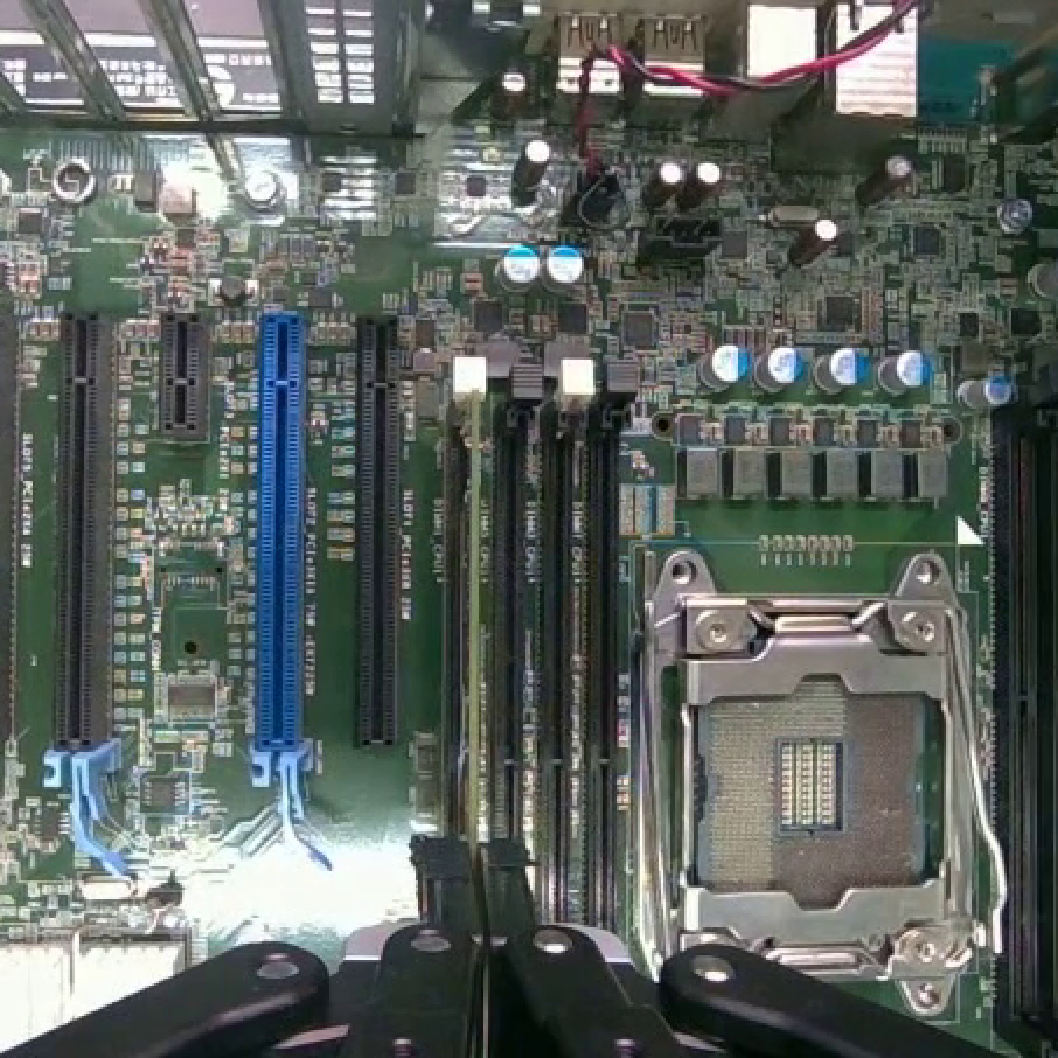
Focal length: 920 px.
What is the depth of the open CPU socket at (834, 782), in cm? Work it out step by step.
Physical size ≈ 7.8 cm
Endpoints: (636, 782), (982, 782)
Apparent size = 982 - 636 = 346 px
Distance from the camera = focal length * physical size / apparent size = 920 * 7.8 / 346 = 20.7 cm
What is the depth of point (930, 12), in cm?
18.5
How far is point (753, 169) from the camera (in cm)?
20.7
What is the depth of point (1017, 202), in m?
0.210
